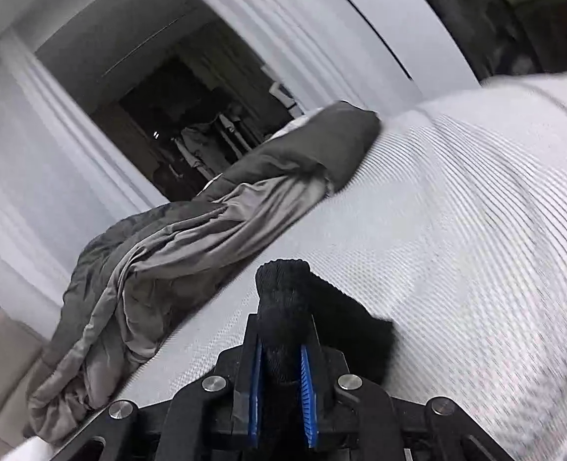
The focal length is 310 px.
Which of the two, the grey blanket at 175,255 or the point at 520,266, is further from the camera?
The grey blanket at 175,255.
I'm wondering how far the point at 313,243 is from the grey blanket at 175,255. Roughly is fine.
35 cm
i need the depth for the point at 413,189
Roughly is fine.
49 cm.
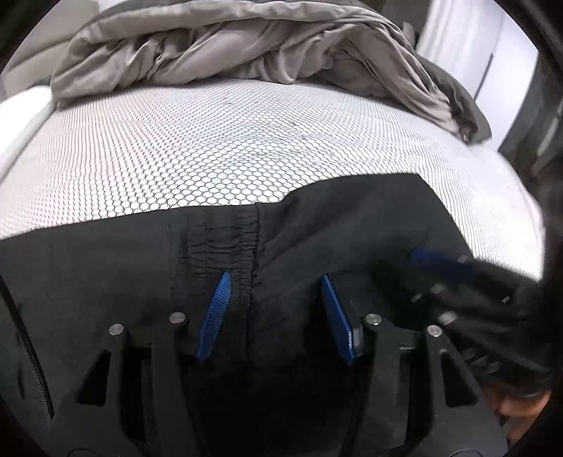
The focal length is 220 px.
Which of the two, the elastic waistband at 221,232 or the white honeycomb-patterned mattress at 211,140, is further from the camera?
The white honeycomb-patterned mattress.
I'm wondering how far the point at 171,210 is from the point at 179,277. Roughly is fine.
6 cm
i need the depth for the crumpled grey duvet at 246,42
Roughly is fine.
35 cm.
